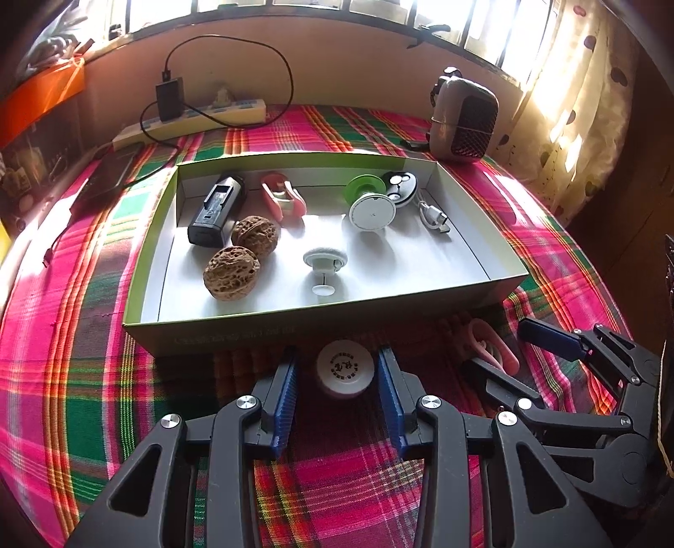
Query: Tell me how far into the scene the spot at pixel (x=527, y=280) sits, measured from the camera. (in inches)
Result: 7.8 inches
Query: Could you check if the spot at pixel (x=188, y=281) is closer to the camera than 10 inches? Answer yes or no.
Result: Yes
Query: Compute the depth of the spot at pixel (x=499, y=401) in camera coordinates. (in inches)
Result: 4.0 inches
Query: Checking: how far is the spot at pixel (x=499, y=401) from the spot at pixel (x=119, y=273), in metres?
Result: 0.253 metres
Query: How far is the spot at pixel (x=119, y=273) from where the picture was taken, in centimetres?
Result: 14.1 centimetres
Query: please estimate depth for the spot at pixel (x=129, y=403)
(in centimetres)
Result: 9.5 centimetres
